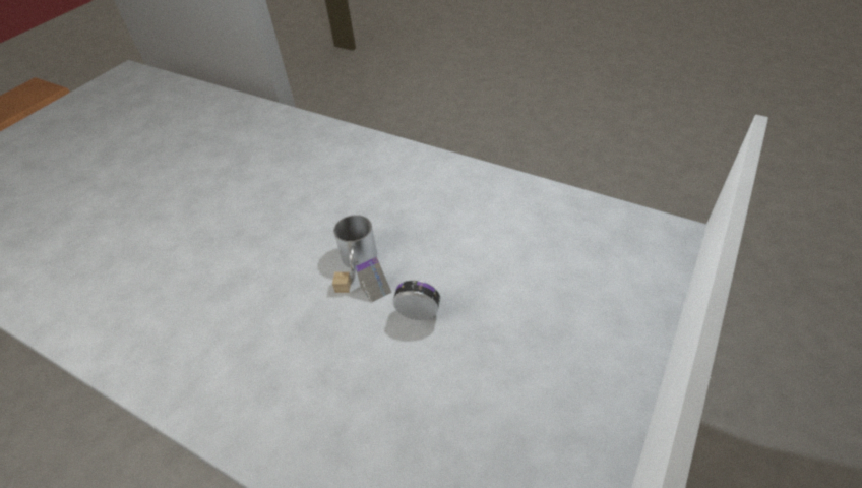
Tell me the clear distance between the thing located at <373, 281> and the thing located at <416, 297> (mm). 44
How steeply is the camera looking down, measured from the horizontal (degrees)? 47
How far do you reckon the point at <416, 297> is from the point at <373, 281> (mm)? 128
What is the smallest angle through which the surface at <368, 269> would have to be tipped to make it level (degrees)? 50
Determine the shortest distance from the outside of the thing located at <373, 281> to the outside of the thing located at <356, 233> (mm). 11
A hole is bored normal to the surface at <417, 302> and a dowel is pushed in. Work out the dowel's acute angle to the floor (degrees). 0
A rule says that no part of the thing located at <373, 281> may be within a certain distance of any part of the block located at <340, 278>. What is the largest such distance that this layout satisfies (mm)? 19
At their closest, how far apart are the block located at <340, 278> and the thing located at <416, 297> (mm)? 107
